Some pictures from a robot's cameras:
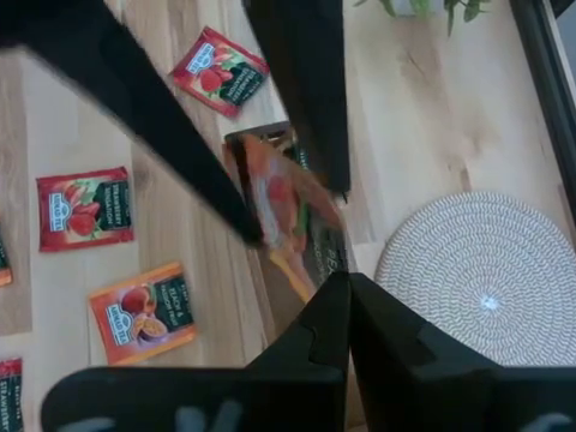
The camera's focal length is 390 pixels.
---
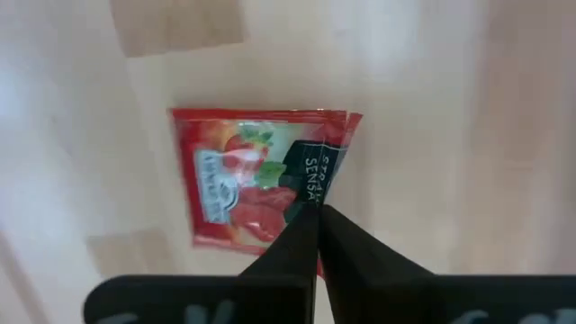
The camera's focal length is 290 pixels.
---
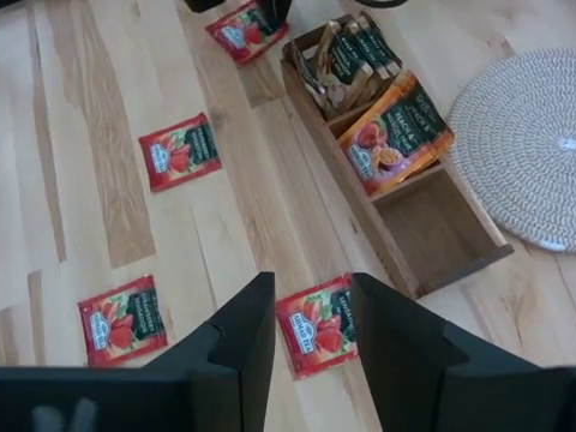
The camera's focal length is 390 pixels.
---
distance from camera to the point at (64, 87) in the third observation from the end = 14 inches
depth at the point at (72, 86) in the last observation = 17 inches
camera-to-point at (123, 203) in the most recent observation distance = 15 inches
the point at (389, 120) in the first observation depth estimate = 15 inches
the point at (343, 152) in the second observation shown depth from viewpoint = 5 inches
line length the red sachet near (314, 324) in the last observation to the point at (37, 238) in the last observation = 11 inches
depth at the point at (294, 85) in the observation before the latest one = 4 inches
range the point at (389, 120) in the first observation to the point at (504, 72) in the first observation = 5 inches
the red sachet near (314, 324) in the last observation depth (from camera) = 13 inches
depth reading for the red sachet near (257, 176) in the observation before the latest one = 5 inches
